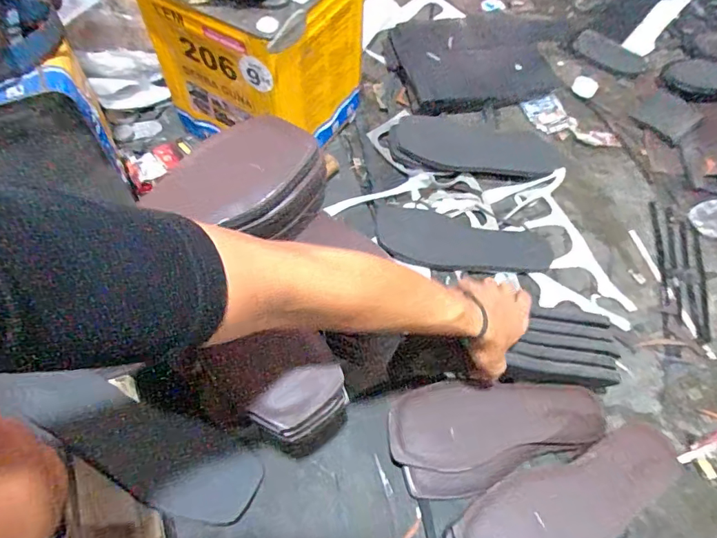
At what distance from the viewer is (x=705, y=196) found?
77.4cm

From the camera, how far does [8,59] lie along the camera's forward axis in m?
0.524

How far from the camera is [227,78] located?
64.4 cm

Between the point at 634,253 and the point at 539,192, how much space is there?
0.560ft

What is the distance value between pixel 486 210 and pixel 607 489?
0.420m

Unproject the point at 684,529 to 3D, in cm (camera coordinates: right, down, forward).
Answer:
(37.1, 29.7, 53.6)

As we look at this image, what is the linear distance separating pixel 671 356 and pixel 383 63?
0.717 meters

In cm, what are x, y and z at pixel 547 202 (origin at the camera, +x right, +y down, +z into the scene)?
(30.6, -10.8, 76.2)

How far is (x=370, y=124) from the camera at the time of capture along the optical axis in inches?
33.19

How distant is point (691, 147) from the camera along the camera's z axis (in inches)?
32.19

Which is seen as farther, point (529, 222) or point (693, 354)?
point (529, 222)

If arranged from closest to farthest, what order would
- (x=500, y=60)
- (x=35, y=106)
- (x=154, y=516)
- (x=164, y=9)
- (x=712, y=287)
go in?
(x=154, y=516) < (x=35, y=106) < (x=164, y=9) < (x=712, y=287) < (x=500, y=60)

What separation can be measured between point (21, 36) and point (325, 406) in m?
0.537

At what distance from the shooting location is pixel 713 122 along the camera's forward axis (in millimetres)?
839

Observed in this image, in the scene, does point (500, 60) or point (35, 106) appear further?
point (500, 60)

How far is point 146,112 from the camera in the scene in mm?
815

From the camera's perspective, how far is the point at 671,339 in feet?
2.137

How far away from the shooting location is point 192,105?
29.31 inches

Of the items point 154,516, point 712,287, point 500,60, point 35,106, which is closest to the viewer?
point 154,516

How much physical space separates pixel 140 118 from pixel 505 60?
0.685 m

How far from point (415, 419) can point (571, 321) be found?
9.07 inches

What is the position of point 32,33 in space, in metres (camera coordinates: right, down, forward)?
(-0.375, -0.271, 0.540)

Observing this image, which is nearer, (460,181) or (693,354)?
(693,354)
